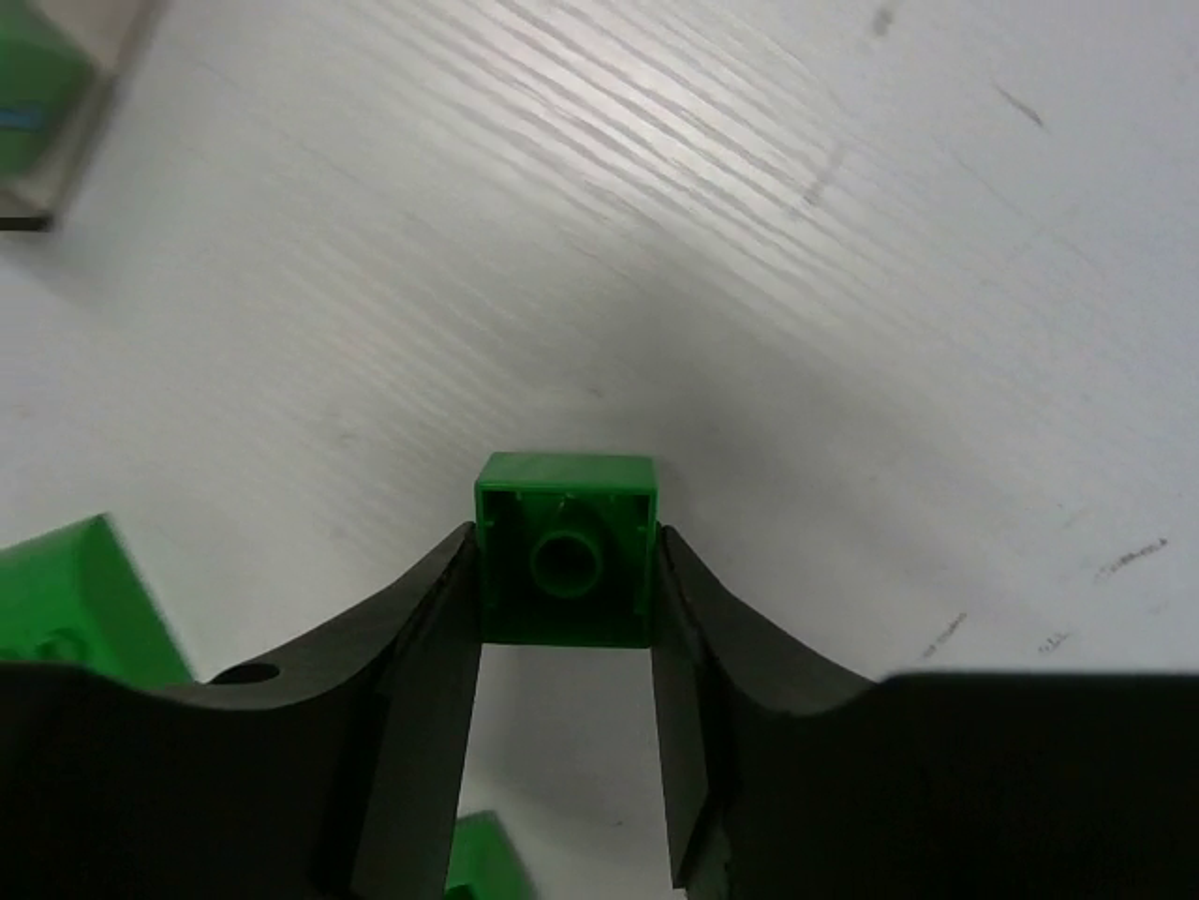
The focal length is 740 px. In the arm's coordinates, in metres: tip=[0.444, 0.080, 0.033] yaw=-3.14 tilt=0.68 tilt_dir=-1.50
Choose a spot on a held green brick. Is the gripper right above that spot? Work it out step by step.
Held green brick: pixel (566, 507)
Where the gripper would land: (569, 542)
Gap right in the image ≈ 0.000 m
Gap up in the image ≈ 0.010 m
Image right, in the arm's axes = (cos(yaw), sin(yaw)) = (cos(-3.14), sin(-3.14)) = (-1.000, -0.002)
Image up, in the arm's axes = (-sin(yaw), cos(yaw)) = (0.002, -1.000)
Move = gap right · image right + gap up · image up = 0.000 · (-1.000, -0.002) + 0.010 · (0.002, -1.000) = (0.000, -0.010) m
New position = tip + move = (0.444, 0.080) + (0.000, -0.010) = (0.444, 0.070) m
Distance to move = √(0.000² + (-0.010)²) = 0.010 m
Lined up (within 0.02 m)? 0.010 < 0.02, so yes
